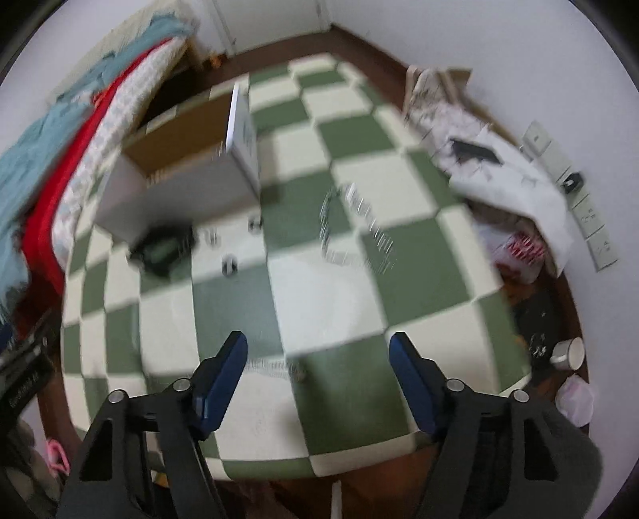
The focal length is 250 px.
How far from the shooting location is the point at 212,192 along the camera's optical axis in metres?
0.196

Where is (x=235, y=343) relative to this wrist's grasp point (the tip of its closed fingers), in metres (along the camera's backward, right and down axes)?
(0.031, -0.036, -0.006)

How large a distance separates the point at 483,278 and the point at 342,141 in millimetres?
191

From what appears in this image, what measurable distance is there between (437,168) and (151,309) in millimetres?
315

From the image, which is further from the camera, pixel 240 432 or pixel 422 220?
pixel 422 220

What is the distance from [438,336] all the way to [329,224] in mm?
124

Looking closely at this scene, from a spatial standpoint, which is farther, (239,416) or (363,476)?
(363,476)

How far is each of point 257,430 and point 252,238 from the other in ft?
0.520

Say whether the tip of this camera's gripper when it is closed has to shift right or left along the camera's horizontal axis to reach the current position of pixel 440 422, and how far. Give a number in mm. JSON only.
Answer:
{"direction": "right", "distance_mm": 36}

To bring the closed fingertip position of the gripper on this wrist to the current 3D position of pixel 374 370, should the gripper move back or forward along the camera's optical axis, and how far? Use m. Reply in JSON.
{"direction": "forward", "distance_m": 0.031}

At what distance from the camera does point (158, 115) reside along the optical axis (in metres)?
1.216

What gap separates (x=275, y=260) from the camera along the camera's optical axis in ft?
0.653

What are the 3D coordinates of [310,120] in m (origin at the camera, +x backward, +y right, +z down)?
(-0.254, -0.009, -0.179)

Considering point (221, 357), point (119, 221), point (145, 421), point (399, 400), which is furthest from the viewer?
point (119, 221)

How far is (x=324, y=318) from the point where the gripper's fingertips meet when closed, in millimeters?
49

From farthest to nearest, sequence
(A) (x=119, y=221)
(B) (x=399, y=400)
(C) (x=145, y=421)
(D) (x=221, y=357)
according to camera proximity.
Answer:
(A) (x=119, y=221) → (B) (x=399, y=400) → (D) (x=221, y=357) → (C) (x=145, y=421)

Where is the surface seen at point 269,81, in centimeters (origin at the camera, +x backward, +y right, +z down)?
(-31.3, -7.9, -31.5)

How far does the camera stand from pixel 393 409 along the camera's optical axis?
5.82 inches

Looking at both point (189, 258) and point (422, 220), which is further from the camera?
point (189, 258)

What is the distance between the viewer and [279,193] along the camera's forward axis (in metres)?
0.222

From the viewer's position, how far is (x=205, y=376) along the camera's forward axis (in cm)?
7.6

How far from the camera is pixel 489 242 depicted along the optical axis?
0.508 meters

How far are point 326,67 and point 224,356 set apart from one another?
0.436m

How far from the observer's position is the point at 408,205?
0.650 ft

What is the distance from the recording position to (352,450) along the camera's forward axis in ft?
0.463

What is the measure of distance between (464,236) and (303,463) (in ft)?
0.726

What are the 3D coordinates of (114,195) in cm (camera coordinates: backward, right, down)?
(-20.5, -23.9, -8.9)
